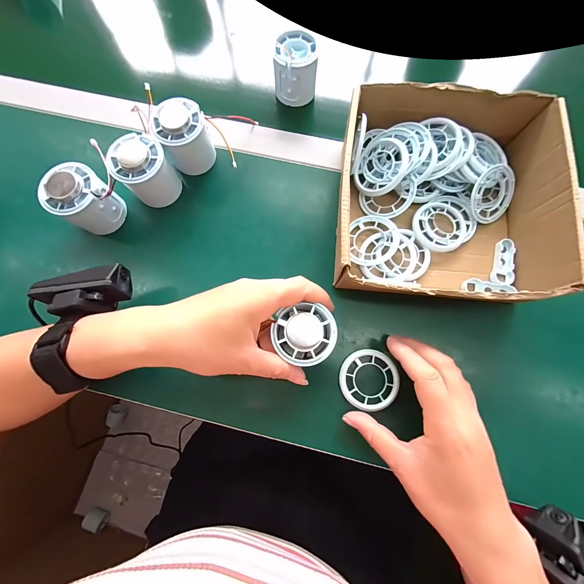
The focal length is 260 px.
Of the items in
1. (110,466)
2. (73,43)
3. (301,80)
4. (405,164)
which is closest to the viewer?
(405,164)

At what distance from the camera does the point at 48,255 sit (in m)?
0.294

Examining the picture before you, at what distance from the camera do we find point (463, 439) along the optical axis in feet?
0.615

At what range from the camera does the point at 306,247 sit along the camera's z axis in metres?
0.296

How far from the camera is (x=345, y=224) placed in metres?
0.220

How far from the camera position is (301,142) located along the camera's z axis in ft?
1.162

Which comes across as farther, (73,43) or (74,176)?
(73,43)

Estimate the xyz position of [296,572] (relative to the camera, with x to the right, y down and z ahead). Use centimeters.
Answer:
(0.3, 20.8, 19.5)

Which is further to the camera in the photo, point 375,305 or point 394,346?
point 375,305

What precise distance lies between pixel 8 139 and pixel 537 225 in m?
0.629

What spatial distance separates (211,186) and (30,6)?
1.476 feet

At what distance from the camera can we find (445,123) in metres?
0.269

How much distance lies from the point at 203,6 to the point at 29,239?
1062mm

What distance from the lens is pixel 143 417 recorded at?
908 millimetres

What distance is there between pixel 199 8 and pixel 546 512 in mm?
1387

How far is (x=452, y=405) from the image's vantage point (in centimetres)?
19.9

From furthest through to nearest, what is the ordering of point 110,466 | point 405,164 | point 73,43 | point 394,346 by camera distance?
point 73,43 > point 110,466 > point 405,164 > point 394,346

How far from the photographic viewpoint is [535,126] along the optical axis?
0.263m

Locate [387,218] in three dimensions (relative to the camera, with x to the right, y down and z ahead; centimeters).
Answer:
(10.1, -7.7, 27.8)

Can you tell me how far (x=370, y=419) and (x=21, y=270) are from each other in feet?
1.313

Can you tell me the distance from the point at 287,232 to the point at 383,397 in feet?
0.658

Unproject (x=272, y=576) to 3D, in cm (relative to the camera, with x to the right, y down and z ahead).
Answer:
(-1.4, 20.2, 18.6)

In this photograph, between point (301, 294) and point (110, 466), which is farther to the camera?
point (110, 466)
